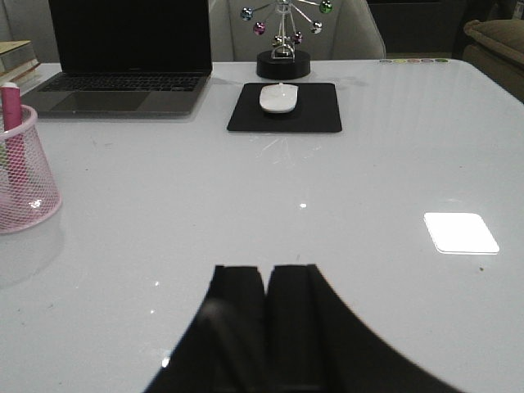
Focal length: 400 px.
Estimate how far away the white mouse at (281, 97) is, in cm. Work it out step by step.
Actual size ≈ 5.7 cm
Opposite edges: (259, 97), (296, 97)
Size in pixels = 296 - 259 = 37 px
Distance = focal length × actual size / size in pixels = 400 × 5.7 / 37 = 61.6 cm
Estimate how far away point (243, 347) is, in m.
0.085
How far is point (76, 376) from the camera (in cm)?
26.6
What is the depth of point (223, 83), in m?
0.750
